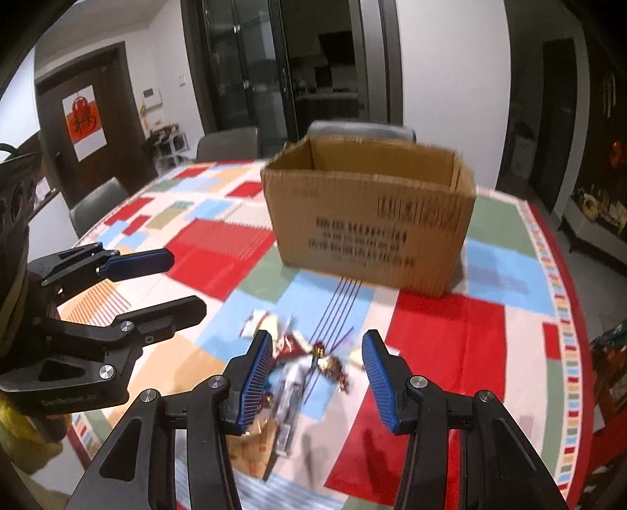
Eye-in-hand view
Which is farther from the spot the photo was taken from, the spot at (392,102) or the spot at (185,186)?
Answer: The spot at (392,102) is deeper.
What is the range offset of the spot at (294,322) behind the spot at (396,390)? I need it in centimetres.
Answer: Approximately 21.0 cm.
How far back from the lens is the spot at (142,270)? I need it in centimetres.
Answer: I'd say 14.1 cm.
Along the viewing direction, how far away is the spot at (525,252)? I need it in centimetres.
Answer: It's 32.1 cm away.
